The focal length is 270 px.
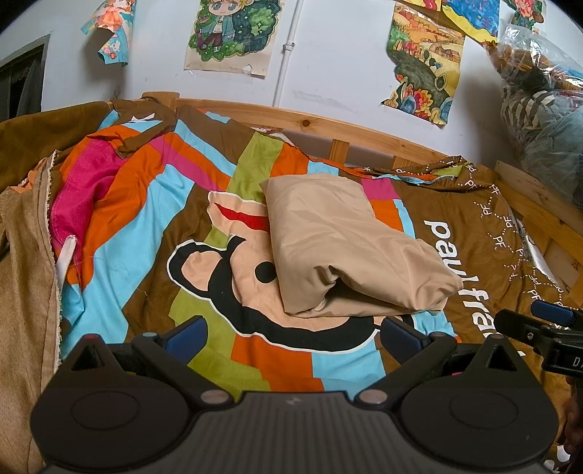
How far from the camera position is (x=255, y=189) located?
54.8cm

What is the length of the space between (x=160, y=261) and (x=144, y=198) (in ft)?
0.33

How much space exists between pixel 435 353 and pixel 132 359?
0.335 feet

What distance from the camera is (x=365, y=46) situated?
608 mm

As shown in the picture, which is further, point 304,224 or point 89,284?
point 304,224

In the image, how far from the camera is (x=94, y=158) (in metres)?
0.34

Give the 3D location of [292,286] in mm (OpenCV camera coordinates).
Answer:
(-2, 36, 299)

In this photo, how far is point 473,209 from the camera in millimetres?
575

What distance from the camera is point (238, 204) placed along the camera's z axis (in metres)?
0.50

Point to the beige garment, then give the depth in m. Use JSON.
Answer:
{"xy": [350, 251], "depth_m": 0.310}

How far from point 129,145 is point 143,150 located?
1.31 inches

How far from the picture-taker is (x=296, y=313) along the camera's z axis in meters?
0.31

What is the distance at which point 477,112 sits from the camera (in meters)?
0.68

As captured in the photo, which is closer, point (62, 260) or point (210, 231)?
point (62, 260)

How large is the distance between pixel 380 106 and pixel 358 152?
0.17 meters

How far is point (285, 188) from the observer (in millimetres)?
401

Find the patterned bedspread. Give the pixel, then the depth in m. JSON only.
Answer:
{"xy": [152, 225], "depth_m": 0.322}

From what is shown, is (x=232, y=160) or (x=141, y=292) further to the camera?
(x=232, y=160)

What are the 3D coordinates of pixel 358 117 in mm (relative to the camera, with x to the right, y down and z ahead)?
(195, -413, 727)
